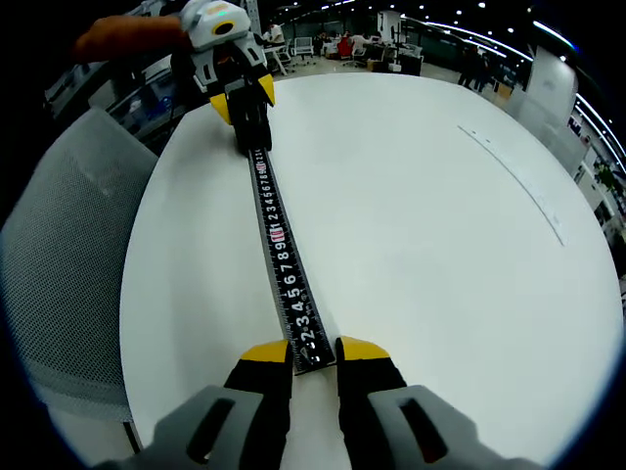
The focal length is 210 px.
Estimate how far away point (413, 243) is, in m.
0.16
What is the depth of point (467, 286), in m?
0.14
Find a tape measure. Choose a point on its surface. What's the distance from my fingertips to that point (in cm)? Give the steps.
Where the fingertips would meet: pixel (322, 337), depth ≈ 12.5 cm
Tape measure: pixel (303, 327), depth ≈ 11.9 cm
Ahead = object depth - fingertip depth = 11.9 - 12.5 = -0.6 cm
Right of the fingertips ≈ -1.2 cm
Down from the fingertips ≈ -1.0 cm
Distance = √(ahead² + right² + down²) = √((-0.6)² + (-1.2)² + (-1.0)²) = 1.7 cm
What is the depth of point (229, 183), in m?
0.22
